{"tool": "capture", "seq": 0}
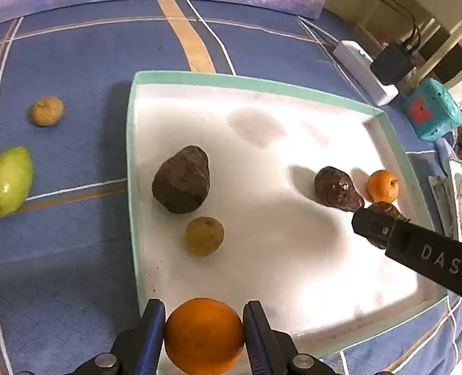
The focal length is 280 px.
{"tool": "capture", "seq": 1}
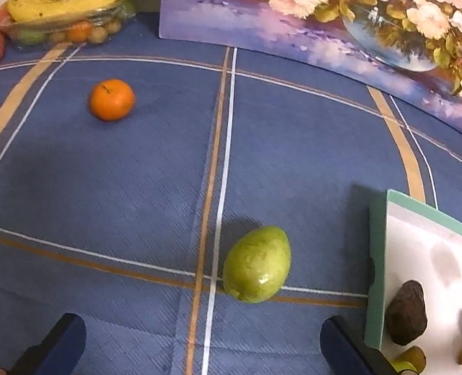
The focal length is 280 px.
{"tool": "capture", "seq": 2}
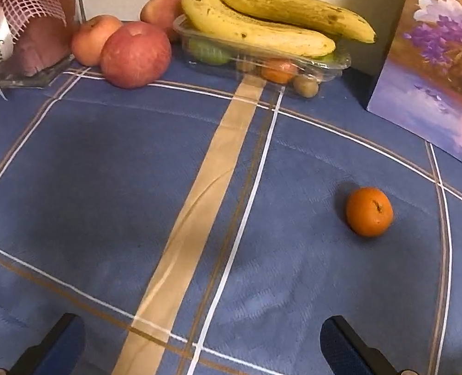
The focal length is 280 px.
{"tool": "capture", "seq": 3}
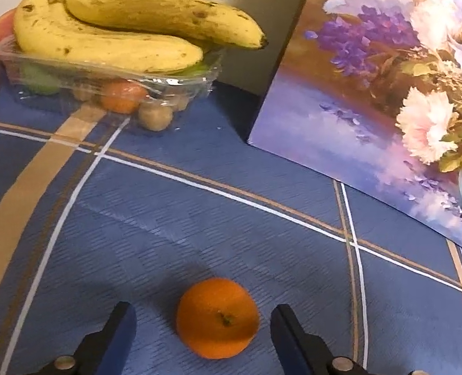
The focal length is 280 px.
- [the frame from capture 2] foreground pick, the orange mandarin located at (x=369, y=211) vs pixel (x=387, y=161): orange mandarin located at (x=369, y=211)
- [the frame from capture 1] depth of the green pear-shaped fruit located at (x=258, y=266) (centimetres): 15
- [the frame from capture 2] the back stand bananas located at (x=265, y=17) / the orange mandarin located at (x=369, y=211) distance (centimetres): 23
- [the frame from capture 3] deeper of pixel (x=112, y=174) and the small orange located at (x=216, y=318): pixel (x=112, y=174)
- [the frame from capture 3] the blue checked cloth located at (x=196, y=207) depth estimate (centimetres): 18
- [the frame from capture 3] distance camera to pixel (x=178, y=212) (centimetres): 17
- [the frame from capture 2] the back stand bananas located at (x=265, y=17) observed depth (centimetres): 28
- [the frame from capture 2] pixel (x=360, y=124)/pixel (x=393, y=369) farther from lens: pixel (x=360, y=124)
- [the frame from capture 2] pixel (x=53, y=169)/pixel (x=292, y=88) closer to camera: pixel (x=53, y=169)
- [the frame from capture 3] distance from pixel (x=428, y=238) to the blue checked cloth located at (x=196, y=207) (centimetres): 27
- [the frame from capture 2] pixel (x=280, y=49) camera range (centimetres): 26
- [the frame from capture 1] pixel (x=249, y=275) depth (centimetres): 15
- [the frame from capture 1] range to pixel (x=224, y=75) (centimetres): 29
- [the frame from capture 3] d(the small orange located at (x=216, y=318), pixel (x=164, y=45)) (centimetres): 18
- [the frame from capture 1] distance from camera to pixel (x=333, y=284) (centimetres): 19
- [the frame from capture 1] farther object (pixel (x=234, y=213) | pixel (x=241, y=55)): pixel (x=241, y=55)
